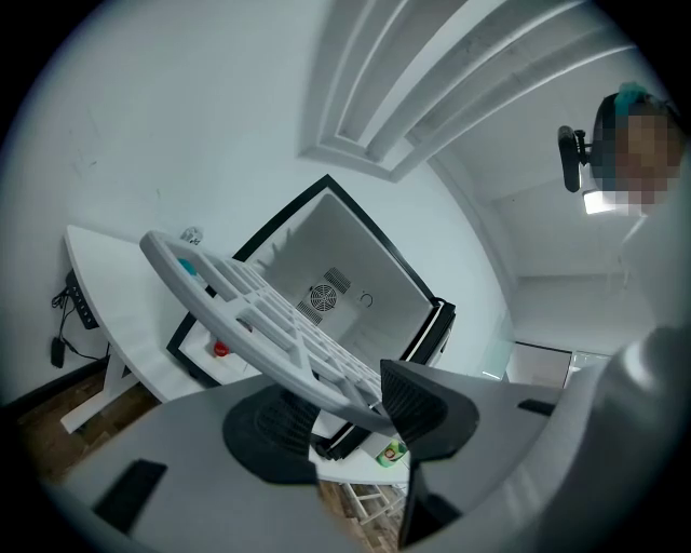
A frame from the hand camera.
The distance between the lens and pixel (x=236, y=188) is 54.3cm.
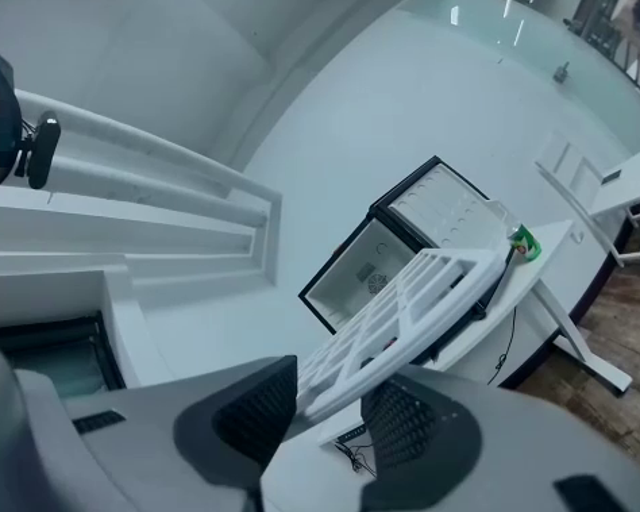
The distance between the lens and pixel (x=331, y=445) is 65.2cm.
